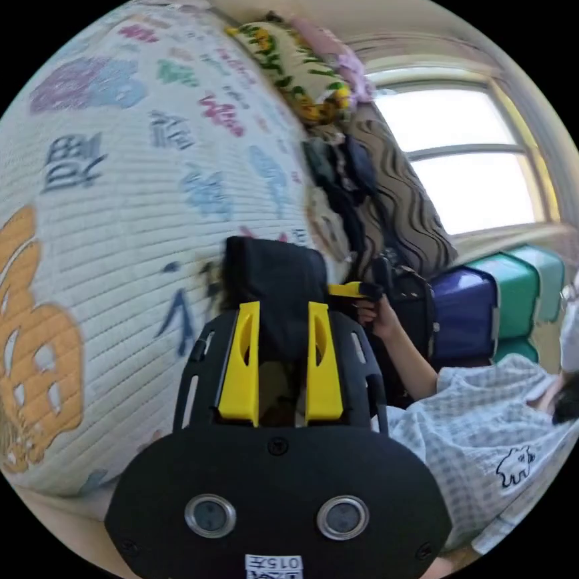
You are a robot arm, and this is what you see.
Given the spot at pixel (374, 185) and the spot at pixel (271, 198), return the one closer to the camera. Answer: the spot at pixel (271, 198)
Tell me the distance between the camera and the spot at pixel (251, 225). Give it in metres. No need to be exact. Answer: I'd say 0.28 m.
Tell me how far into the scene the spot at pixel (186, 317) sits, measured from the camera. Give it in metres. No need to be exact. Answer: The camera is 0.17 m from the spot at pixel (186, 317).
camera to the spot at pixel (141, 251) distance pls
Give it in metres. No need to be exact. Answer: Approximately 0.13 m.
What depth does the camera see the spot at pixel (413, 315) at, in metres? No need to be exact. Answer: It's about 0.68 m away.
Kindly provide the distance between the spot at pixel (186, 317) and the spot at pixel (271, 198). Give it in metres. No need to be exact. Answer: Approximately 0.29 m.
